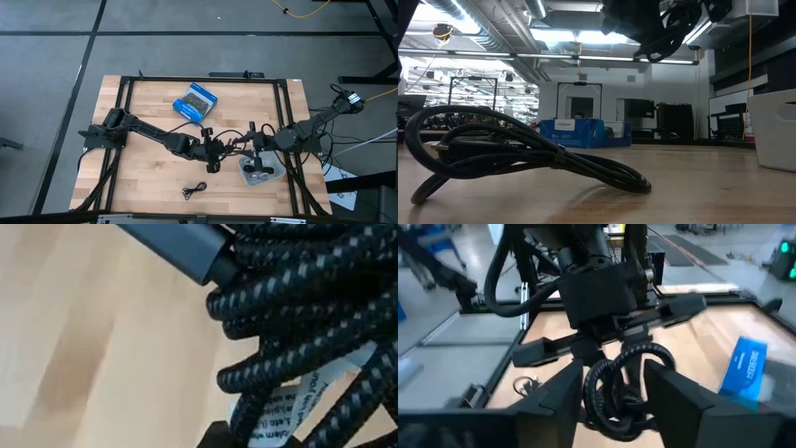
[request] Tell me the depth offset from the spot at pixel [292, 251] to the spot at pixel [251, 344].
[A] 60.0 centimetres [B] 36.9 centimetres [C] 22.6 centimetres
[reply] [C] 22.6 centimetres
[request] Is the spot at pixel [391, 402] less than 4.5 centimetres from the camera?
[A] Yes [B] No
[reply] [B] No
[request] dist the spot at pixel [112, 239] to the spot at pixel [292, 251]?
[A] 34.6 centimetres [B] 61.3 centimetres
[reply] [A] 34.6 centimetres
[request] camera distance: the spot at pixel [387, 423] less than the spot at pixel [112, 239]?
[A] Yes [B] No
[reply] [A] Yes
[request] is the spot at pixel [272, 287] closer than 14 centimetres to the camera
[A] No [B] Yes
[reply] [B] Yes
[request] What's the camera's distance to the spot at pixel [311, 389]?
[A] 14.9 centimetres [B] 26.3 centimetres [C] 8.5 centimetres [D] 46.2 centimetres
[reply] [C] 8.5 centimetres
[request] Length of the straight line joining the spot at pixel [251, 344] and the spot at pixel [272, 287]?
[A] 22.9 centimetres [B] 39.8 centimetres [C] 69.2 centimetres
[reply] [A] 22.9 centimetres
